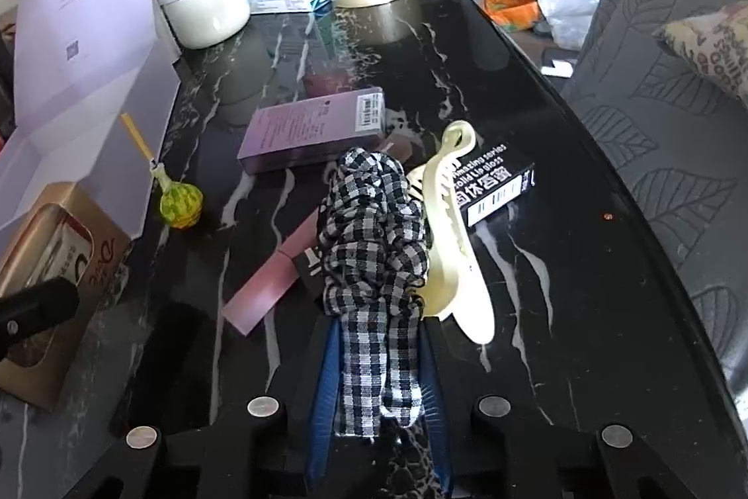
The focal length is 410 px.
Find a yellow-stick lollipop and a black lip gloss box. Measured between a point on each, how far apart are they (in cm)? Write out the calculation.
Yellow-stick lollipop: pixel (180, 203), depth ≈ 21.4 cm
Black lip gloss box: pixel (493, 183), depth ≈ 17.8 cm
Offset across the image ≈ 16.5 cm
Depth offset = 21.4 - 17.8 = 3.6 cm
Straight-line distance = √(offset across the image² + depth offset²) = √(16.5² + 3.6²) = 16.9 cm
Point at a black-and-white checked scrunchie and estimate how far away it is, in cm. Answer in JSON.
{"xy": [374, 233], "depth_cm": 12.1}
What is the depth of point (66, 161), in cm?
33.9
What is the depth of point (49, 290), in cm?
12.7
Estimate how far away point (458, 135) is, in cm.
18.5
